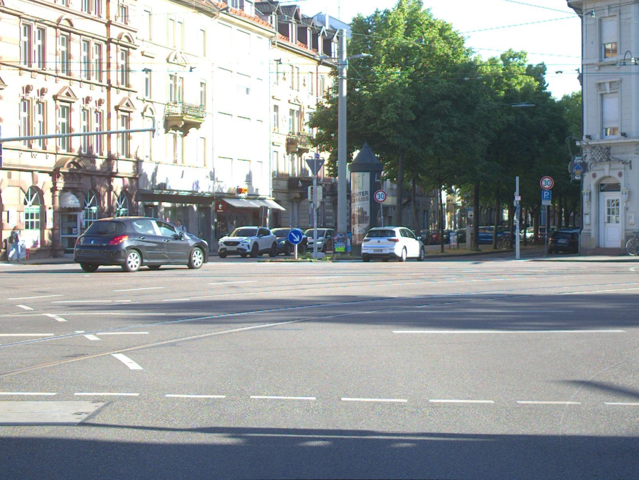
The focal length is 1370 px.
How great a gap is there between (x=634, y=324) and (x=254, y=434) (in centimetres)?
1029

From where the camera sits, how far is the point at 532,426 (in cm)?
975

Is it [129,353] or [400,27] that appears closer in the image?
[129,353]

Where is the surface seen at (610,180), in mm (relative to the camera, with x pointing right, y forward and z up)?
(12591, 59054, 2569)

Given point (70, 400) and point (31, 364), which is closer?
point (70, 400)

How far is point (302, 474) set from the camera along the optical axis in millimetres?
7917

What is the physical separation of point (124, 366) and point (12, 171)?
51557 millimetres

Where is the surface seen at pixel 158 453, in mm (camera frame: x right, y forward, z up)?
(-997, 8506, -1314)

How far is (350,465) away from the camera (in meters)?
8.14

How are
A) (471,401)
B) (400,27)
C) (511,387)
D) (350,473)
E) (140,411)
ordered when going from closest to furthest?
1. (350,473)
2. (140,411)
3. (471,401)
4. (511,387)
5. (400,27)

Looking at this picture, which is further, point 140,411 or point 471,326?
point 471,326

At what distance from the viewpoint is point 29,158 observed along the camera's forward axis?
64.1m

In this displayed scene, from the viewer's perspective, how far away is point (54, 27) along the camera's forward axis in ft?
220

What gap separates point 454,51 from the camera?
224 feet

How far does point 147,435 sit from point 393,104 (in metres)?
59.4

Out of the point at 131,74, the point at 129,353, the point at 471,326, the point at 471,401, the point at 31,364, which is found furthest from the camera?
the point at 131,74

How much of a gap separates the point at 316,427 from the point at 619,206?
51200mm

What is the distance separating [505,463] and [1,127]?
5236 centimetres

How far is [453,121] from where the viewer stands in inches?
2682

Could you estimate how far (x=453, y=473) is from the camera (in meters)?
8.02

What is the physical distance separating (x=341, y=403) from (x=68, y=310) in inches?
411

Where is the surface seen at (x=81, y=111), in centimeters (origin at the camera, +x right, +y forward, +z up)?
(-1208, 6972, 647)

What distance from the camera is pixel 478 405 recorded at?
10.8 m
